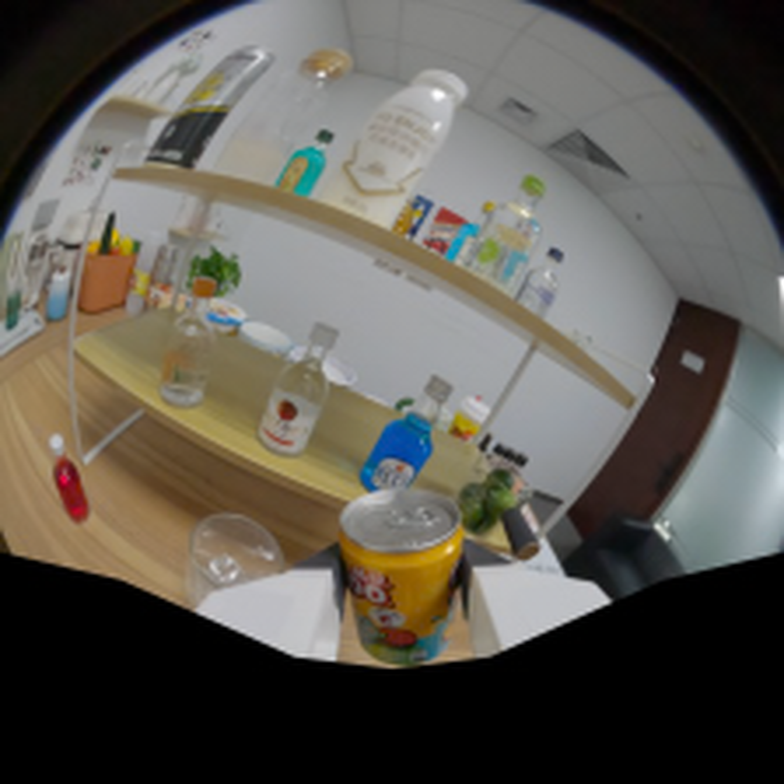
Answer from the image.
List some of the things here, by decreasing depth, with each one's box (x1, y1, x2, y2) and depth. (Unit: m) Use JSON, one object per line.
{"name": "clear glass bottle", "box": [518, 248, 564, 318], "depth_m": 0.268}
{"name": "two-tier wooden shelf", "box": [74, 164, 637, 518], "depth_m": 0.258}
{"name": "small teal bottle", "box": [276, 130, 332, 196], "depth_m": 0.223}
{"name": "small teal bottle", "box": [360, 374, 452, 490], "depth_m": 0.212}
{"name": "clear glass bottle", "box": [259, 322, 340, 455], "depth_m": 0.194}
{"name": "clear wine glass", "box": [186, 511, 284, 609], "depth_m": 0.181}
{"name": "clear glass bottle", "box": [161, 276, 217, 406], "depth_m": 0.176}
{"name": "clear glass bottle", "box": [466, 175, 546, 298], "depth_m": 0.164}

